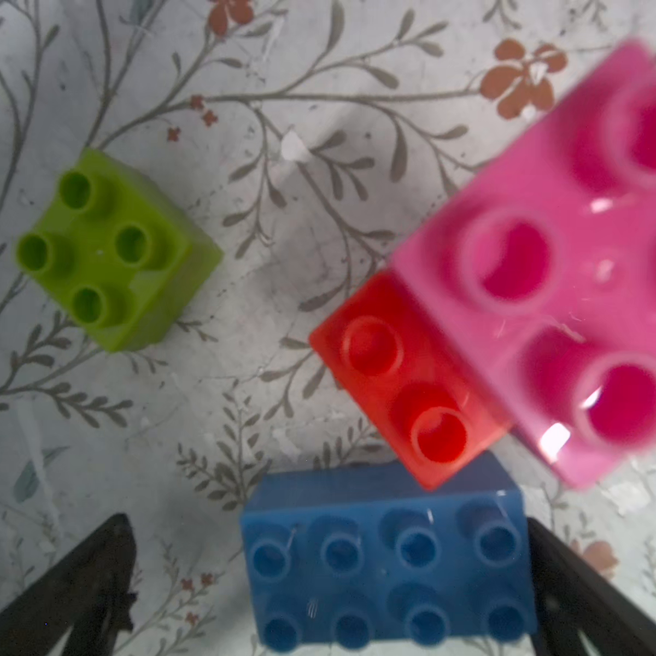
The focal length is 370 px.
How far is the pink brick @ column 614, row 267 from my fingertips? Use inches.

3.4 inches.

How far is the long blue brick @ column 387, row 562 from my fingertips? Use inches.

0.7 inches.

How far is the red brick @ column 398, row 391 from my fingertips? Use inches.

2.2 inches.

